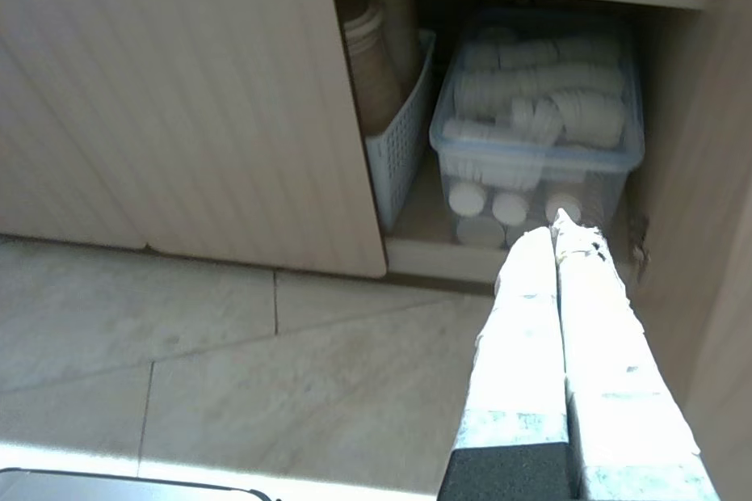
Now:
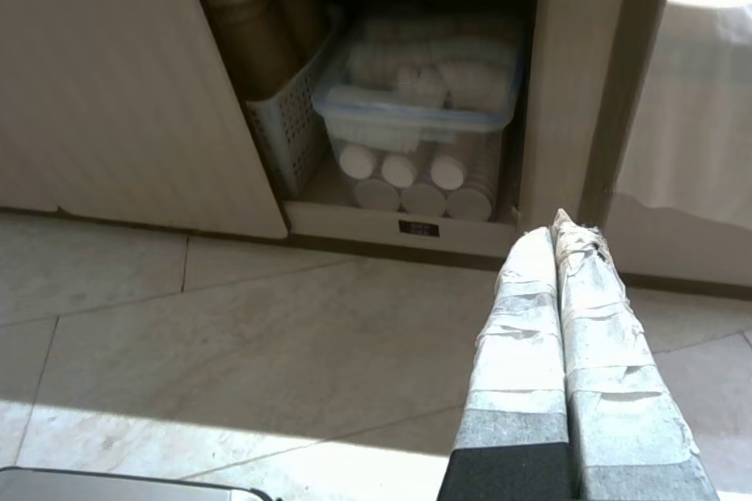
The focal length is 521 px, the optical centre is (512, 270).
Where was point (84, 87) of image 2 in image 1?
[197, 128]
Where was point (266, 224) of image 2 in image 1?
[366, 262]
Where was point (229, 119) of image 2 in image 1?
[348, 159]
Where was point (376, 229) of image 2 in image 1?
[477, 266]
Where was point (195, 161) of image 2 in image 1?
[301, 200]
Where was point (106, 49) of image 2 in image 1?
[229, 90]
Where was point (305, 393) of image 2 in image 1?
[421, 446]
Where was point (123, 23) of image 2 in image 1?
[254, 63]
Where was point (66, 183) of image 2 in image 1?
[159, 221]
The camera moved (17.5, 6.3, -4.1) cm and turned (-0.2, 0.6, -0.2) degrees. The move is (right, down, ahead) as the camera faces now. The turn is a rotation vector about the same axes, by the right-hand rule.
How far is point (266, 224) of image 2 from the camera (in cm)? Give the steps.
Same point in image 1: (366, 262)
Lens distortion: small
Corrected for the turn = (366, 262) rotated by (0.2, -0.6, 0.2) degrees = (360, 260)
Shift in x = 360 − 266 = 94 px
Pixels from centre = 360 − 512 = -152 px
Depth = (focal length × move right − pixels from centre × move ahead) / shift = (521 × 17.5 − (-152) × (-4.1)) / 94 = (9117.5 − 623.2) / 94 = 8494.3 / 94 = 90.4 cm
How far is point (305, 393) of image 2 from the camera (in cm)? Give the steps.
Same point in image 1: (421, 446)
Lens distortion: small
Corrected for the turn = (421, 446) rotated by (0.2, -0.6, 0.2) degrees = (415, 444)
Shift in x = 415 − 305 = 110 px
Pixels from centre = 415 − 512 = -97 px
Depth = (focal length × move right − pixels from centre × move ahead) / shift = (521 × 17.5 − (-97) × (-4.1)) / 110 = (9117.5 − 397.7) / 110 = 8719.8 / 110 = 79.3 cm
